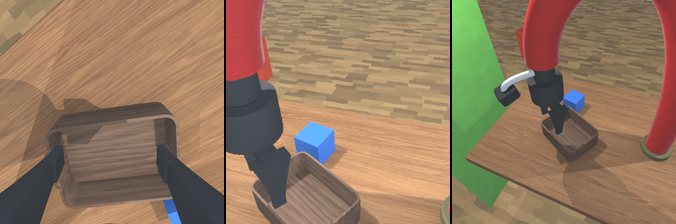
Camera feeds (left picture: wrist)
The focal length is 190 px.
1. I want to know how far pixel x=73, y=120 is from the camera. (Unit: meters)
That's 0.242 m.
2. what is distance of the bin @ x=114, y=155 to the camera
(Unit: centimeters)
29.0 cm.
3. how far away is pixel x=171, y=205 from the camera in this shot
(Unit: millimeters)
I'd estimate 265 mm.
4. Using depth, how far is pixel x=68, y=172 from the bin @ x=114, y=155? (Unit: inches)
My estimate is 3.0 in.
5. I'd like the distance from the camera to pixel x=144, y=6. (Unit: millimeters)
The depth is 228 mm.
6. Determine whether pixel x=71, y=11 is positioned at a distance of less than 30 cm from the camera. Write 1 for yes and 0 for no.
1
